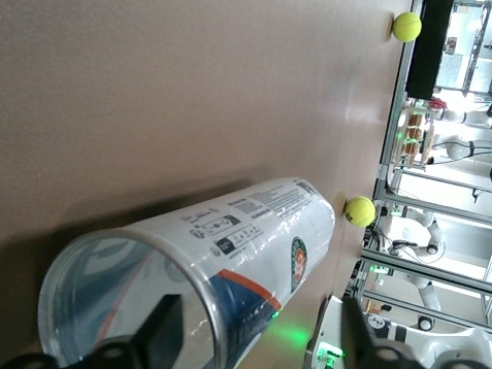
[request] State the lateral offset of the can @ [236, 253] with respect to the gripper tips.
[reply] It comes to 1.0 cm left.
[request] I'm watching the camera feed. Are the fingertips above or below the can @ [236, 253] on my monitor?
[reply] In the frame, the fingertips are below the can @ [236, 253].
